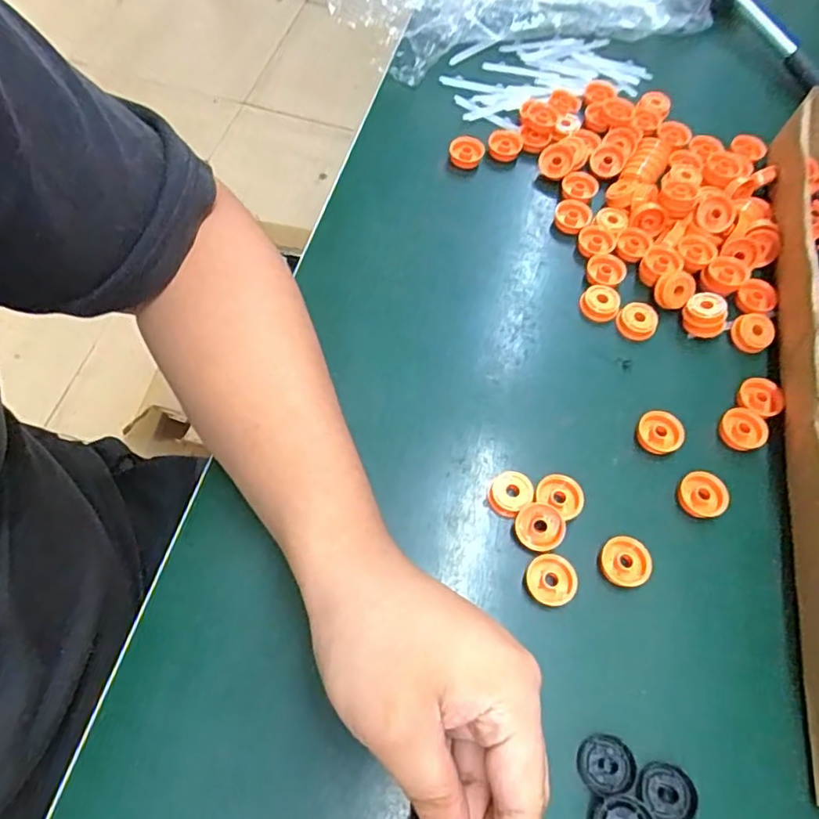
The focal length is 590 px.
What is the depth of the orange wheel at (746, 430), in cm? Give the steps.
Opposite edges: (717, 429), (768, 429)
True size ≈ 3.1 cm
Size in pixels = 768 − 717 = 51 px
Depth = focal length × true size / size in pixels = 590 × 3.1 / 51 = 35.9 cm
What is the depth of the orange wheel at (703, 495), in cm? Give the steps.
Opposite edges: (676, 495), (729, 495)
True size ≈ 3.0 cm
Size in pixels = 729 − 676 = 53 px
Depth = focal length × true size / size in pixels = 590 × 3.0 / 53 = 33.4 cm
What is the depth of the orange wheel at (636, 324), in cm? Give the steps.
Opposite edges: (614, 321), (658, 321)
True size ≈ 2.9 cm
Size in pixels = 658 − 614 = 44 px
Depth = focal length × true size / size in pixels = 590 × 2.9 / 44 = 38.9 cm
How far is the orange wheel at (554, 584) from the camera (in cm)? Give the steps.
Opposite edges: (551, 553), (551, 608)
True size ≈ 2.9 cm
Size in pixels = 608 − 553 = 55 px
Depth = focal length × true size / size in pixels = 590 × 2.9 / 55 = 31.1 cm
